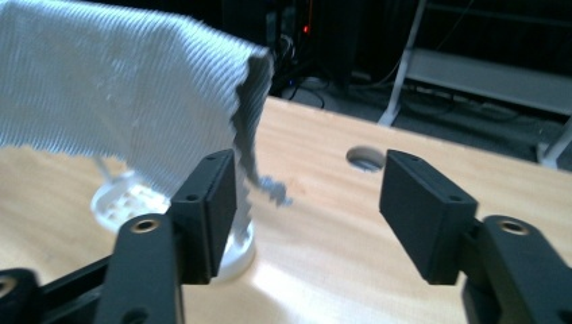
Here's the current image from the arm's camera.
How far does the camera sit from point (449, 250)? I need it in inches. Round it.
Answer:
3 inches from the camera.
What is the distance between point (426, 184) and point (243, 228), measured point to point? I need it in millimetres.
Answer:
They're about 165 millimetres apart.
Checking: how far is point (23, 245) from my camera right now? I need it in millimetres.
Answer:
Estimated at 267 millimetres.
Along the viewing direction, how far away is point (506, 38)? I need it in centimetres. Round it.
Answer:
Somewhere near 146 centimetres.
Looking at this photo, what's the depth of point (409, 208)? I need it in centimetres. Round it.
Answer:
It's 9 centimetres away.
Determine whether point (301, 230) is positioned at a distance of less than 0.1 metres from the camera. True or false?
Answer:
false
